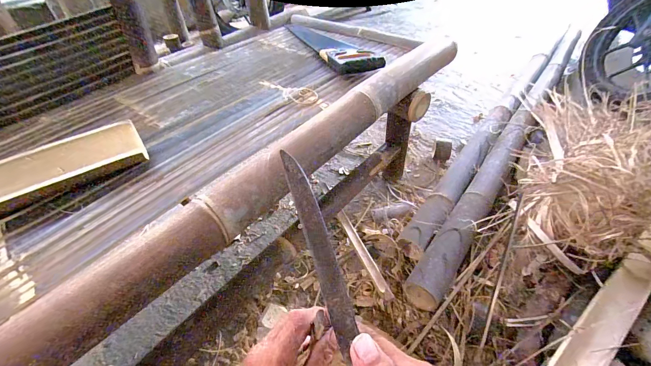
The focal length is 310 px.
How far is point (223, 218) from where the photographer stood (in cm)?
43.6

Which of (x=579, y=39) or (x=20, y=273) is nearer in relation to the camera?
(x=20, y=273)

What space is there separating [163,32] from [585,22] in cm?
224.1

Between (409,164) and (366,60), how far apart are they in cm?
42.1

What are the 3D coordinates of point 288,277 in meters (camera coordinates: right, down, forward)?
(-0.089, 0.224, 0.739)

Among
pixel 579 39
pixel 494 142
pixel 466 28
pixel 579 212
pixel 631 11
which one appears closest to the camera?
pixel 579 212

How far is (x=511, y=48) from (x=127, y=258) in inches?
72.25

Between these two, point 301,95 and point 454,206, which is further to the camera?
point 454,206

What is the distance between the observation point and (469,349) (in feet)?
1.987

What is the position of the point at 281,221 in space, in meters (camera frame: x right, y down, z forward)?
(-0.123, 0.108, 0.878)

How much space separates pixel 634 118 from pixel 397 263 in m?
0.782

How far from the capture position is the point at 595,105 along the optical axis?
0.996 m

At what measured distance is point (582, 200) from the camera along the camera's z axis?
1.825 ft

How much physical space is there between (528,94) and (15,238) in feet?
4.525

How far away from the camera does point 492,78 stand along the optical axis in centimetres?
135.1

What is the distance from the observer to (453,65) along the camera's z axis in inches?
58.11

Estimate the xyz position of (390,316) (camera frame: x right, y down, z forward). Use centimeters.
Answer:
(13.8, 28.1, 65.7)

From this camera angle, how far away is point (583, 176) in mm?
575

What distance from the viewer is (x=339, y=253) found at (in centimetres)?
77.7

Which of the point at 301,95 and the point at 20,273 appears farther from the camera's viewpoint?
the point at 301,95

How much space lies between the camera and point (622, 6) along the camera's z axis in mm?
1121

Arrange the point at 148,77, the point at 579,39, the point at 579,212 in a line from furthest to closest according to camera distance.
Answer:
the point at 579,39
the point at 148,77
the point at 579,212

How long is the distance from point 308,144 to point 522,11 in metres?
2.067
